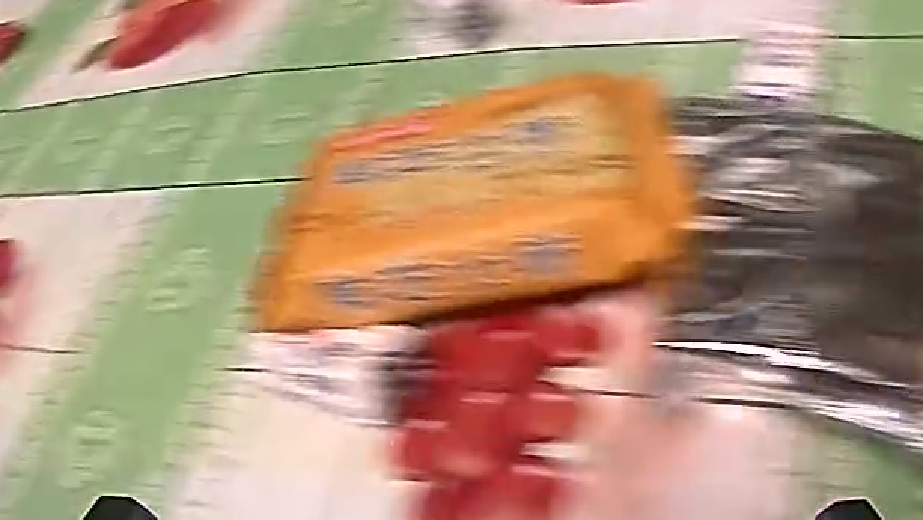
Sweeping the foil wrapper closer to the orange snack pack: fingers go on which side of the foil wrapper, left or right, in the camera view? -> right
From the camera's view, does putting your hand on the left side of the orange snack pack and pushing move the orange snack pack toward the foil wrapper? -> yes
